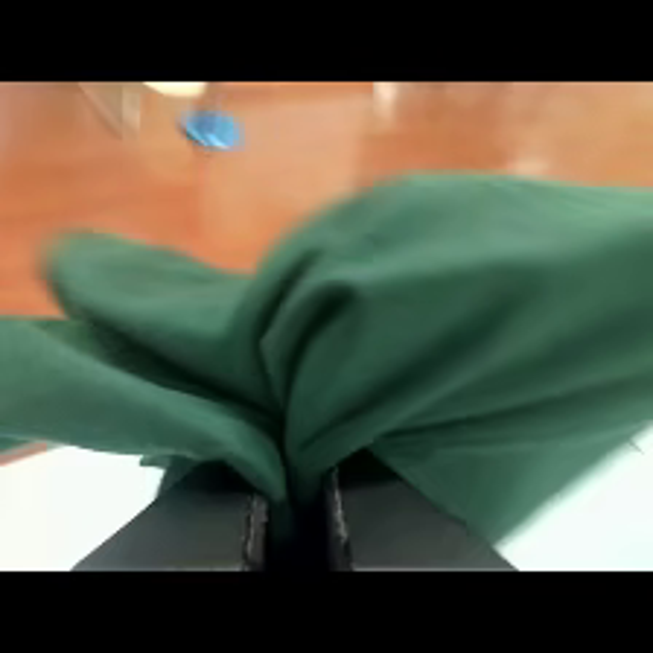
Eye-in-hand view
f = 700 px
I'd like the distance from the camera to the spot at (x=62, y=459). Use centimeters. It's roughly 75.1 cm from the lens.
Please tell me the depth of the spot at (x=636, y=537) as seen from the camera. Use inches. I'd estimate 33.4 in.
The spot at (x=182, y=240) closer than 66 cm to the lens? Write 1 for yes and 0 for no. 0
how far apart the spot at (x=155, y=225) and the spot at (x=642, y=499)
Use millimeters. 805 mm
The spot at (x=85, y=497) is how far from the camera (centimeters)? Roughly 72.7 cm from the viewpoint.
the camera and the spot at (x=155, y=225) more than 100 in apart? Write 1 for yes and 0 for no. 0
